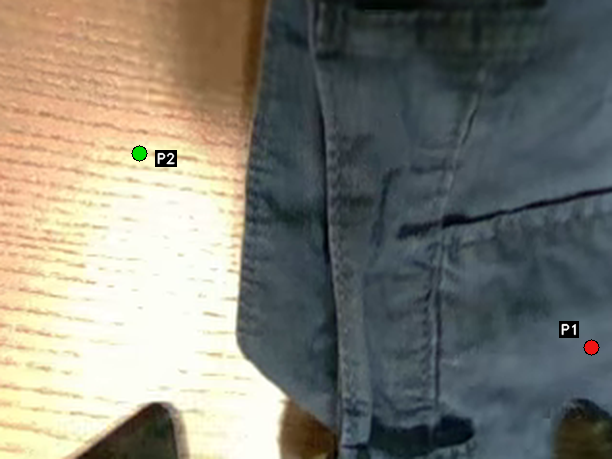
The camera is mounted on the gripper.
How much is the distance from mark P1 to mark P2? About 15.1 centimetres.
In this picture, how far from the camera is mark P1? About 19.6 centimetres.
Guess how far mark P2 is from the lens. About 17.6 centimetres.
